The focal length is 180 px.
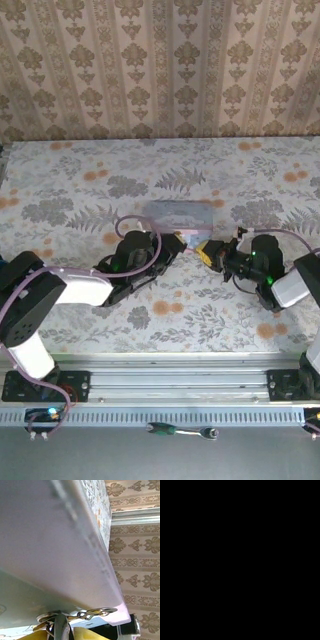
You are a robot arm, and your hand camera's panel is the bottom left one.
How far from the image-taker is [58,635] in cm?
7.0

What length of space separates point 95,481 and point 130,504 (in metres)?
0.271

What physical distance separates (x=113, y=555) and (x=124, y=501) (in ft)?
0.670

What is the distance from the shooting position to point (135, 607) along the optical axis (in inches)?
25.67

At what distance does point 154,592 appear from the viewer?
2.142ft

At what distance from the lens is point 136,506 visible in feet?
2.397

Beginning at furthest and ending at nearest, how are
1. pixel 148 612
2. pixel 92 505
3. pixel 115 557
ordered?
1. pixel 115 557
2. pixel 148 612
3. pixel 92 505

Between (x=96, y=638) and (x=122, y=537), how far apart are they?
0.716m

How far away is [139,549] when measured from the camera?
0.724m

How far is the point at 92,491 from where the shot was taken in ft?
1.541

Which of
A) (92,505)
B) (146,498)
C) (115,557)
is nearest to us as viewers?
(92,505)

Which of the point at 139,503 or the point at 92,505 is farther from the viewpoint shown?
the point at 139,503

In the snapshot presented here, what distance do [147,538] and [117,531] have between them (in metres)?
0.117

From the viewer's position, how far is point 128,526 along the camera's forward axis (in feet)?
2.532

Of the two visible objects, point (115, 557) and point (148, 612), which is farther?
point (115, 557)

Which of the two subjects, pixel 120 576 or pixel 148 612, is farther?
pixel 120 576

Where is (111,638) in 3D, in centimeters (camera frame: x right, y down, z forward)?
(3.6, 8.9, 20.6)

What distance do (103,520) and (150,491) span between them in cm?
19.3

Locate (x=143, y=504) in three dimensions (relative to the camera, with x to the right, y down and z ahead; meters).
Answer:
(0.233, -0.205, 0.713)

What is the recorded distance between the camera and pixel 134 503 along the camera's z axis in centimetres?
71.4

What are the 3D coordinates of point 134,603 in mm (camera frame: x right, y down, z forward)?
(192, 155, 658)

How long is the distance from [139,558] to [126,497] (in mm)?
227

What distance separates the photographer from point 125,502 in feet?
2.337
